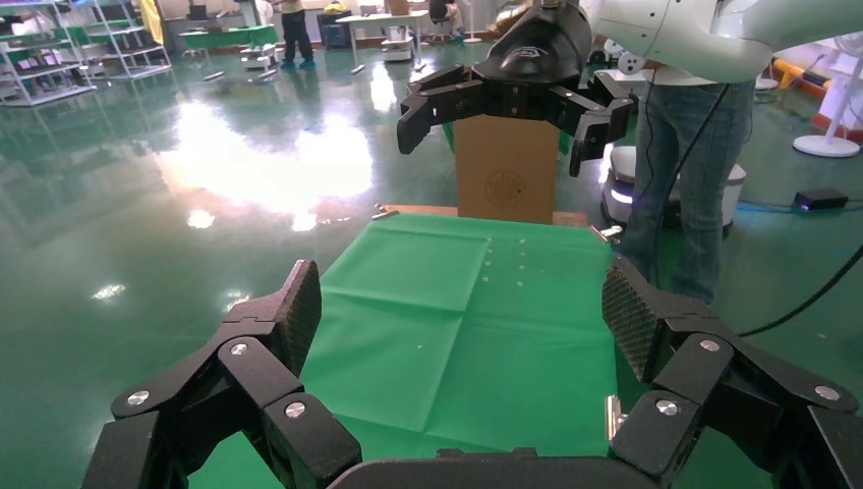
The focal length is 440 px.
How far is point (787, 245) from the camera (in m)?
1.96
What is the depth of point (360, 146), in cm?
344.0
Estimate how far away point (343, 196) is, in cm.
277.4
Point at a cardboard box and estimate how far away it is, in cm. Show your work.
Position in the image: (505, 147)
Opposite edges: (456, 164), (556, 173)
Size in the image = √((556 - 456)² + (173 - 164)²) = 100 px
Actual size ≈ 36.6 cm
Distance = focal length × actual size / size in the image = 440 × 36.6 / 100 = 161.0 cm
